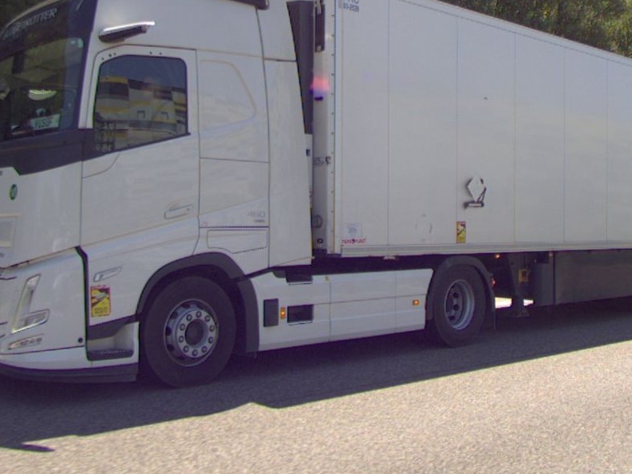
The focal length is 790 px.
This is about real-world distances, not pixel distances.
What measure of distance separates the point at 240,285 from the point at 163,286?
0.83m

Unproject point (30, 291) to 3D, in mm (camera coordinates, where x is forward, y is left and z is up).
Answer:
(7229, 2621, -481)

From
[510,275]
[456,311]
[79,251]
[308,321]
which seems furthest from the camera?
[510,275]

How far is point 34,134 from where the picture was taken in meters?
8.23

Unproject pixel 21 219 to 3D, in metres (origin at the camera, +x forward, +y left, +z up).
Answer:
(7.60, 2.85, 0.17)

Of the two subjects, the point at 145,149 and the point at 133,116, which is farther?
the point at 133,116

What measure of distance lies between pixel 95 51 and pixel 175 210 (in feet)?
5.31

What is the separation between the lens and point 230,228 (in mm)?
7361

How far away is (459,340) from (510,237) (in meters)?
1.50

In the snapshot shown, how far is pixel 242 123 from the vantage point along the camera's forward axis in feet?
24.5

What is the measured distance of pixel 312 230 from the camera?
26.4 ft

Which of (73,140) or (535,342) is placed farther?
(535,342)

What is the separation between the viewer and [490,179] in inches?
390

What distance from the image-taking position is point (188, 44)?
7.08m

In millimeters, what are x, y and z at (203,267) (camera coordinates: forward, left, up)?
(7138, 1014, -266)

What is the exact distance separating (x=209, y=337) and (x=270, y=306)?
782 mm

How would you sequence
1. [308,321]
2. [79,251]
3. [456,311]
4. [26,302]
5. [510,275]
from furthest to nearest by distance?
[510,275] > [456,311] > [308,321] > [26,302] > [79,251]

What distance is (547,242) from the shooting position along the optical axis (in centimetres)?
1083

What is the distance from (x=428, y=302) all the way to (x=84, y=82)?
456 centimetres

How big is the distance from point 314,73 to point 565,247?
4837mm

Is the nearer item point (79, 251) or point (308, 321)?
point (79, 251)

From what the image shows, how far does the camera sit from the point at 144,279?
679 centimetres

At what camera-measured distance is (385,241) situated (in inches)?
338
